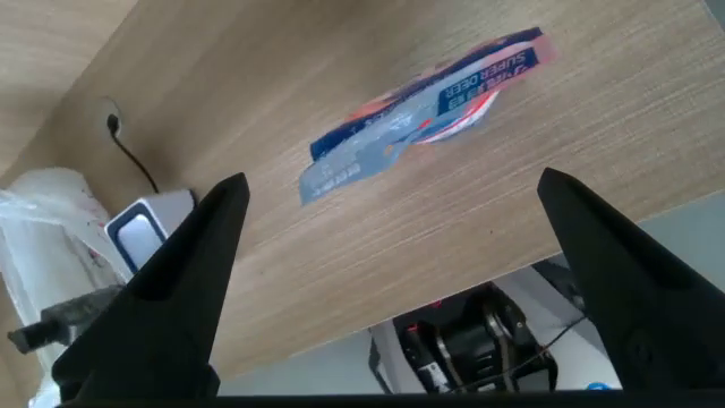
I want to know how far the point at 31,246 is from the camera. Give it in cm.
About 51.0 cm.
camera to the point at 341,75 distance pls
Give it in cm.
About 36.7 cm.
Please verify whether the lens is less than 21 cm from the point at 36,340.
No.
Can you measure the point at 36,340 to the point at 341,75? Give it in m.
About 0.461 m.
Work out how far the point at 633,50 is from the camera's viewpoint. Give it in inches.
About 10.9 in.
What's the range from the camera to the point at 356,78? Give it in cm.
About 36.1 cm.
